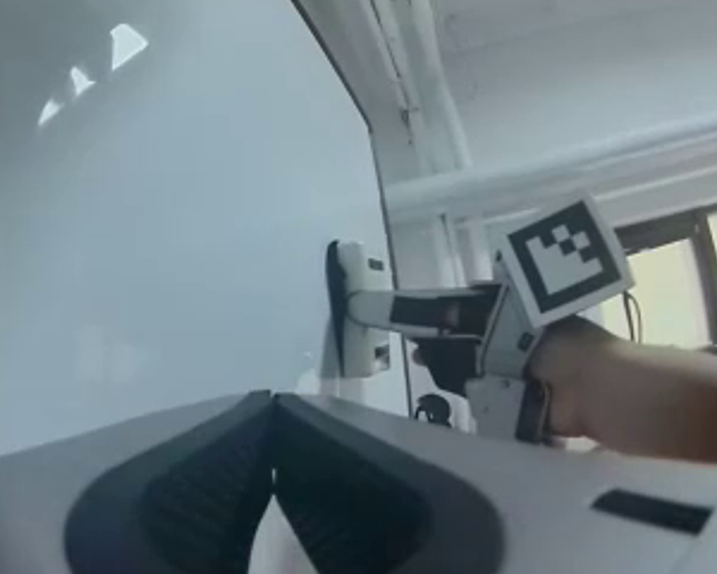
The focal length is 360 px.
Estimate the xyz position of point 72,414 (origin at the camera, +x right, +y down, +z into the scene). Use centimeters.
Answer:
(-8.9, 4.7, 9.4)

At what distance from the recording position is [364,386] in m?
0.393

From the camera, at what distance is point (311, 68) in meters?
0.378

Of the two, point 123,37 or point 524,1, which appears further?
point 524,1

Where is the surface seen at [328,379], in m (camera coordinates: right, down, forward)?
(-0.023, 0.077, 0.303)

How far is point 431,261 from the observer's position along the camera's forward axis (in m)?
2.260

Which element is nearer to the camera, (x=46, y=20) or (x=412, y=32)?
(x=46, y=20)

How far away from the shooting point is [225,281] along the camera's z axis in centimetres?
18.1

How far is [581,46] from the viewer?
6.659ft

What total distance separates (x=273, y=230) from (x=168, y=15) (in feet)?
0.495

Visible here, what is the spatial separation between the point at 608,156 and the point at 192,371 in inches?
82.43

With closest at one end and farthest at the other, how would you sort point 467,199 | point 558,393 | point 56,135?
1. point 56,135
2. point 558,393
3. point 467,199

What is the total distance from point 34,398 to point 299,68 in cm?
37.5

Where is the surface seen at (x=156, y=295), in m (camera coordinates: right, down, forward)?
(-0.082, 0.006, 0.134)

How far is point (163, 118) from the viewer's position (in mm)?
139

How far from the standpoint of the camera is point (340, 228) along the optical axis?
385mm

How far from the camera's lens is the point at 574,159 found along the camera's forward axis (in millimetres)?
1658

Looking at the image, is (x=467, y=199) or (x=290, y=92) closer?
(x=290, y=92)

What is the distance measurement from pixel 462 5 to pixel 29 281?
277.4cm

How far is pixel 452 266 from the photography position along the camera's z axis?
208.1 centimetres

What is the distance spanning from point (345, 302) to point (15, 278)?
0.833 ft

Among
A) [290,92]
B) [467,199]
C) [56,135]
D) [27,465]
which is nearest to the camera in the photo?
[27,465]

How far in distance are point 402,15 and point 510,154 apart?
1.048m
